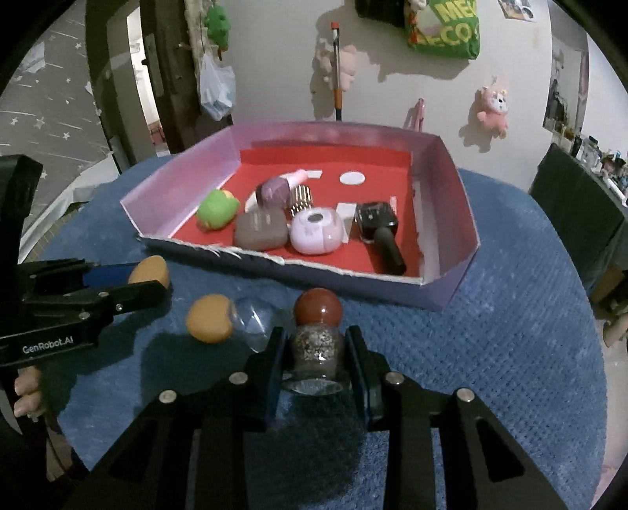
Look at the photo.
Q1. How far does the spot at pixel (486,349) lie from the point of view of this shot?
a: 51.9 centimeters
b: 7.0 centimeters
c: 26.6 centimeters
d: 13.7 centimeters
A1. d

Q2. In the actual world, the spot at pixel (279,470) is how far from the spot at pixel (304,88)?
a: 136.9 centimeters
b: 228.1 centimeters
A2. a

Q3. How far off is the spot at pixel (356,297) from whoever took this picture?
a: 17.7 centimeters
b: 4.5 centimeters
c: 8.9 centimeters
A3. a

